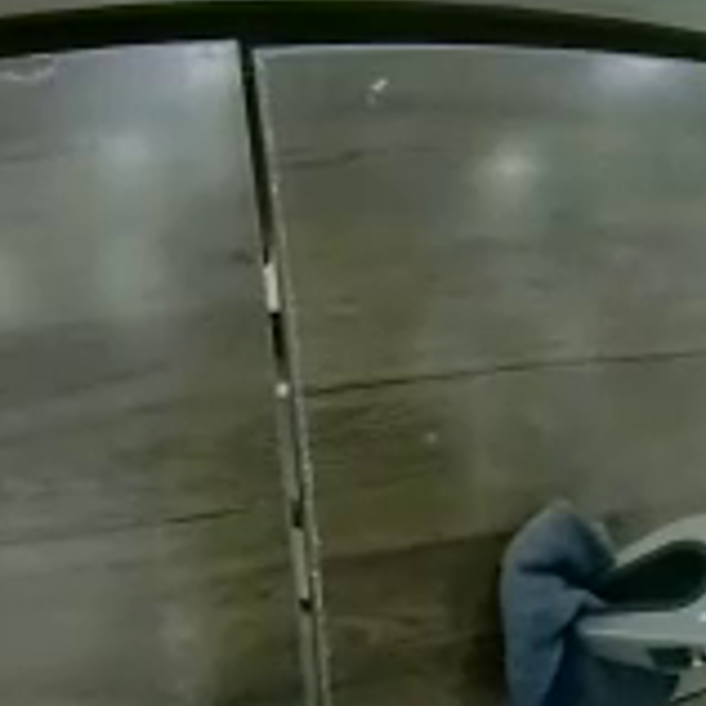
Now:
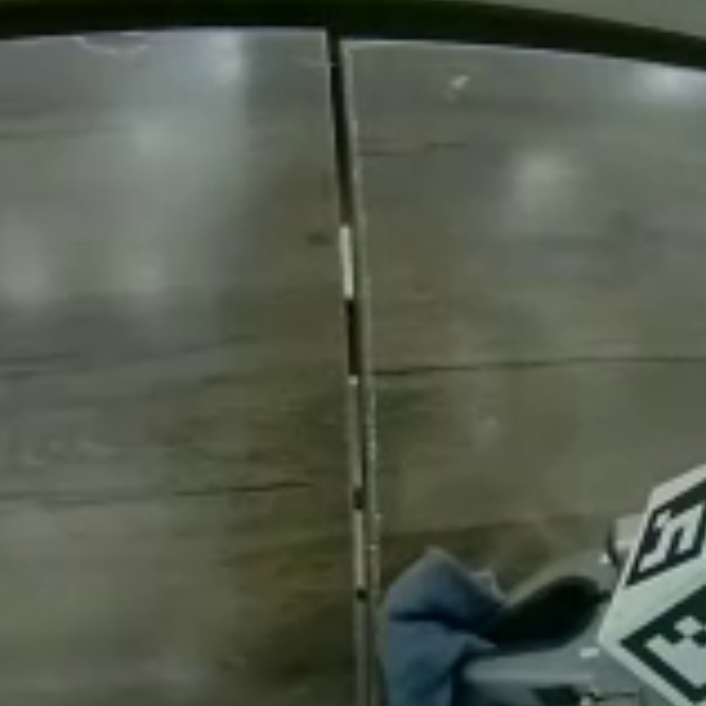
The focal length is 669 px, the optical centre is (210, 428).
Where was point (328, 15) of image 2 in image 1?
[252, 25]
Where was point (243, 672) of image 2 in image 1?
[189, 704]
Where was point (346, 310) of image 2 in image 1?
[272, 329]
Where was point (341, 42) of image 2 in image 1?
[256, 52]
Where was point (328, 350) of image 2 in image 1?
[256, 372]
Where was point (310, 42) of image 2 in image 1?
[224, 54]
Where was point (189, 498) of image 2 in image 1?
[122, 531]
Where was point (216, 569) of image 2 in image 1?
[154, 603]
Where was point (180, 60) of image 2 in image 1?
[91, 81]
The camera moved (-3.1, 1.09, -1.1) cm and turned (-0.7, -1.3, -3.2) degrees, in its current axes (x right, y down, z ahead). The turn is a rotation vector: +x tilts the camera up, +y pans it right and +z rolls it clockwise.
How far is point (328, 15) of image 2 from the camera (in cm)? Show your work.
Same point in image 1: (252, 25)
Lens distortion: too large to triangulate
Depth ≈ 35.5 cm
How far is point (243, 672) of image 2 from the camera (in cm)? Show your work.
Same point in image 1: (189, 704)
Lens distortion: too large to triangulate
Depth ≈ 38.4 cm
